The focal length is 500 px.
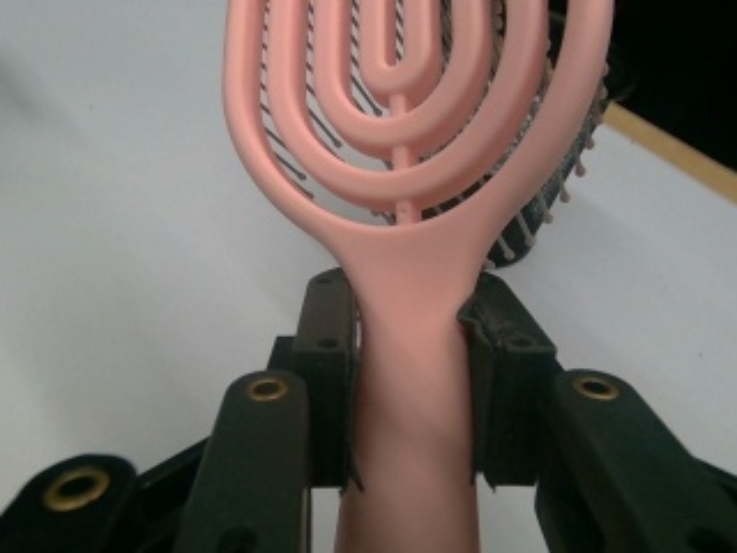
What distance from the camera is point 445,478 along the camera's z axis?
7.9 cm

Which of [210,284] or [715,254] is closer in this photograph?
[210,284]

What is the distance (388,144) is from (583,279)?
20.5 centimetres

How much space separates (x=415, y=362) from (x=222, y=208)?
0.189 metres

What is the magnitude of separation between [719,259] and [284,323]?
26.5 cm

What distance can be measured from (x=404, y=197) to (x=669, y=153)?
42.1 centimetres

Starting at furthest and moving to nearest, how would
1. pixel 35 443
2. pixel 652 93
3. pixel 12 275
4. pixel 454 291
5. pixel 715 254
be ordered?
pixel 652 93, pixel 715 254, pixel 12 275, pixel 35 443, pixel 454 291

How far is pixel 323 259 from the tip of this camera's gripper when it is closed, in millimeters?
131

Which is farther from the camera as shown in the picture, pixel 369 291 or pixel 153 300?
pixel 153 300

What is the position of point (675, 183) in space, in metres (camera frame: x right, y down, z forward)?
(0.218, -0.066, 0.356)

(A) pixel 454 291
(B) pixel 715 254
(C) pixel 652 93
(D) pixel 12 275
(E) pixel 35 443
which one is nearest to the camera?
(A) pixel 454 291

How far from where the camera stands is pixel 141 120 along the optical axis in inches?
11.19

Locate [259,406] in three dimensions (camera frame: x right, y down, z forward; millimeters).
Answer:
(-14, 17, 65)

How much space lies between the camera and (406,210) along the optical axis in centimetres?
9.1

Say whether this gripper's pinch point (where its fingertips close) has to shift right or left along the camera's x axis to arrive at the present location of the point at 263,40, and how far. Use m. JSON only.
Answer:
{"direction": "left", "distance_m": 0.029}

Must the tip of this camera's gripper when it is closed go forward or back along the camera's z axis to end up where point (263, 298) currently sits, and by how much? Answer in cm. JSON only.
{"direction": "forward", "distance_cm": 10.3}

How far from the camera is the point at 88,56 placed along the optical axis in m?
0.320

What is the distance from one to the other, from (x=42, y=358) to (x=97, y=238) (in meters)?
0.063

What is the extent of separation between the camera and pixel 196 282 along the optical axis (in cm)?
21.5

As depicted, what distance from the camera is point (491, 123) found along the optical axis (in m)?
0.087

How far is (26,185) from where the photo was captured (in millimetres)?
234

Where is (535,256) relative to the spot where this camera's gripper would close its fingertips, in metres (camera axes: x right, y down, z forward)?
(0.082, -0.017, 0.158)

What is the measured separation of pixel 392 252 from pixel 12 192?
8.76 inches

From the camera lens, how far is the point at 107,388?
0.175 metres

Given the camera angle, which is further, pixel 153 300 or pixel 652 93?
pixel 652 93

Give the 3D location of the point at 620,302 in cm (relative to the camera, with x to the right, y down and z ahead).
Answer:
(13.0, 1.4, 25.9)

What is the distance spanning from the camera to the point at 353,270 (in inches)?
3.59
